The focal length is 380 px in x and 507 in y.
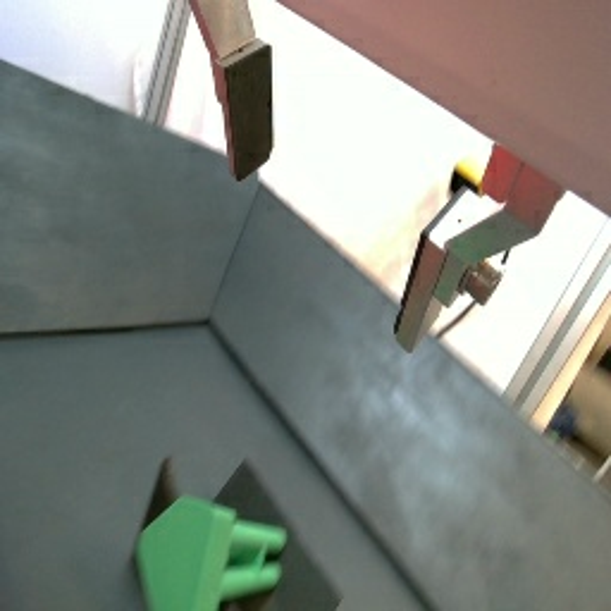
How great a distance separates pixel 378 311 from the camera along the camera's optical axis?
524mm

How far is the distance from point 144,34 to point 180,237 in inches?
25.36

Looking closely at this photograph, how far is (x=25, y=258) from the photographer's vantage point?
36.6 centimetres

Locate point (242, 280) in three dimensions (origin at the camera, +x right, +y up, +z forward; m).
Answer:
(-0.086, 0.032, 0.572)

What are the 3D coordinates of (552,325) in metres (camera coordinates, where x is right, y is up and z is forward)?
(0.335, -0.017, 0.488)

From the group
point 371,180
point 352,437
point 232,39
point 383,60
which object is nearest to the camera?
point 383,60

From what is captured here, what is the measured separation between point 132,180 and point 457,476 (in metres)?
0.472

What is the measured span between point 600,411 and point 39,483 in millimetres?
2582

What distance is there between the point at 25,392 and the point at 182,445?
0.462ft

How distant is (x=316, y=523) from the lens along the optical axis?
0.384 m

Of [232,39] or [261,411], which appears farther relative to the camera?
[261,411]

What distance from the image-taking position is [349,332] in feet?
1.686

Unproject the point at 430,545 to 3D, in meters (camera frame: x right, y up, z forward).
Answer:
(0.140, -0.189, 0.393)

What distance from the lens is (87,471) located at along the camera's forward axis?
0.301 meters

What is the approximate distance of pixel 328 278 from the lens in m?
0.558

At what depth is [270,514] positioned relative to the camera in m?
0.320

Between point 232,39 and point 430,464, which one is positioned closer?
point 232,39

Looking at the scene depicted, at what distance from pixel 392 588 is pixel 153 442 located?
260mm

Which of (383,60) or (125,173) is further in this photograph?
(125,173)

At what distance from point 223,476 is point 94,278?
22.2 cm

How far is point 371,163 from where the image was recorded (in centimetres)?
64.6

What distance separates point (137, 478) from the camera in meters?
0.320

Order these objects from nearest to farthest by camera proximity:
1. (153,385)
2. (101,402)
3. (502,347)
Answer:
(101,402) < (153,385) < (502,347)
